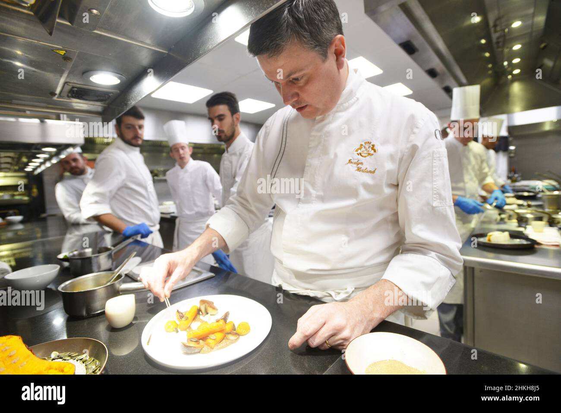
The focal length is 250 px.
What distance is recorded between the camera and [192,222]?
141 inches

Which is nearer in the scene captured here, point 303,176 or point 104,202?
point 303,176

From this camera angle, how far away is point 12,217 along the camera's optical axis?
397 centimetres

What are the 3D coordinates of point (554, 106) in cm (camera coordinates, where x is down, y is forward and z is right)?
(-119, 300, 326)

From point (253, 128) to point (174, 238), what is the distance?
4.70 meters

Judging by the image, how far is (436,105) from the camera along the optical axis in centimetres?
620

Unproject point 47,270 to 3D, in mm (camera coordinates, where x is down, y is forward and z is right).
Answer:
(293, 1146, -1061)

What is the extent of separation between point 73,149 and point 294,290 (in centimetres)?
377

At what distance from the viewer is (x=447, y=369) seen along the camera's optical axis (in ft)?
1.72

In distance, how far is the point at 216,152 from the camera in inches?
303

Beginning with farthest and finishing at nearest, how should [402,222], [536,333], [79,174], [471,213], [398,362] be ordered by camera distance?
1. [79,174]
2. [471,213]
3. [536,333]
4. [402,222]
5. [398,362]

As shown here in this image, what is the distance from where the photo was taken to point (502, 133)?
5.48 meters

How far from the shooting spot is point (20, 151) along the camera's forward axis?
2885 millimetres

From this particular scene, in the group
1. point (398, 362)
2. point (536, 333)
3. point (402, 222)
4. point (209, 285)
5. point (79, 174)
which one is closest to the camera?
point (398, 362)

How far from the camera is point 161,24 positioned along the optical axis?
83 cm

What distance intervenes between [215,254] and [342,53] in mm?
1109

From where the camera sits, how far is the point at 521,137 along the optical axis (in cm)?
516

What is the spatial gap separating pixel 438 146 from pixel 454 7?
896 millimetres

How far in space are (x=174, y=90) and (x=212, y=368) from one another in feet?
16.9

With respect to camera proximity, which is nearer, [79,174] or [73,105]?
[73,105]

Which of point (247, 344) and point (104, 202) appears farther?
point (104, 202)

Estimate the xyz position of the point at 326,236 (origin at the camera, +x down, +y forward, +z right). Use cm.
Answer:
(11, 90, 16)

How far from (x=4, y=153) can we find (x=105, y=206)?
213cm
